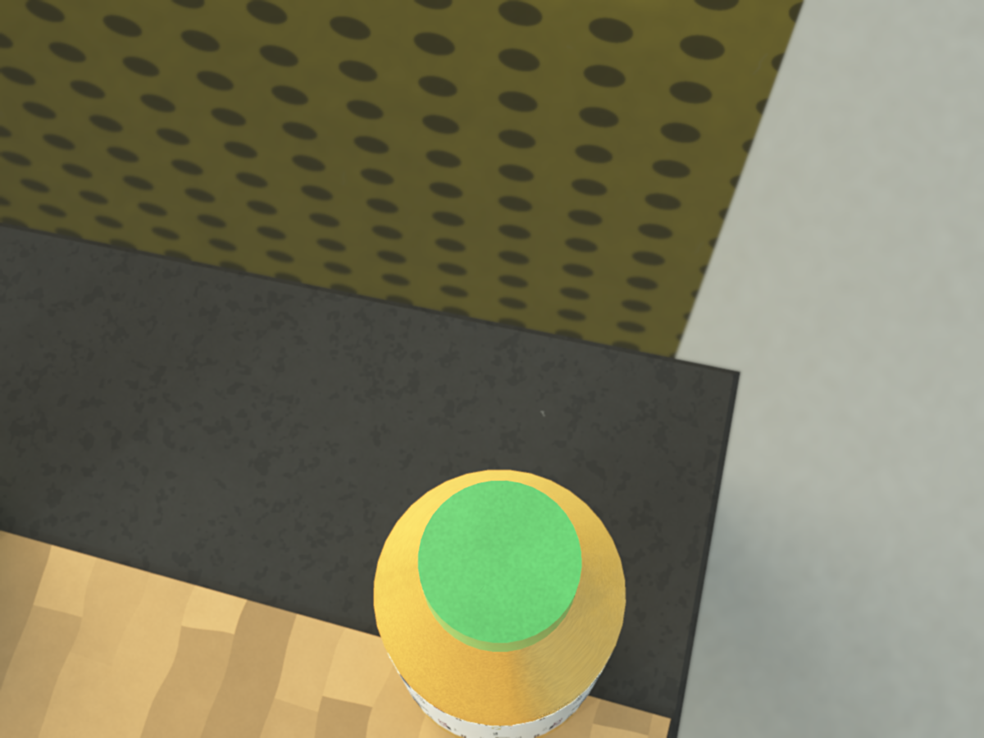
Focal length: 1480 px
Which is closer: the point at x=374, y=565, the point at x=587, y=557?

point at x=587, y=557

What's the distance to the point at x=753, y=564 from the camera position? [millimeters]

1216

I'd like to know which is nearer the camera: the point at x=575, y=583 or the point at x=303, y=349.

point at x=575, y=583

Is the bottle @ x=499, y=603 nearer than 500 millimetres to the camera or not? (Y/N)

Y

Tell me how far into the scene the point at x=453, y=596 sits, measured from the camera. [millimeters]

268

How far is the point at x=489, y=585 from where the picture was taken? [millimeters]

269

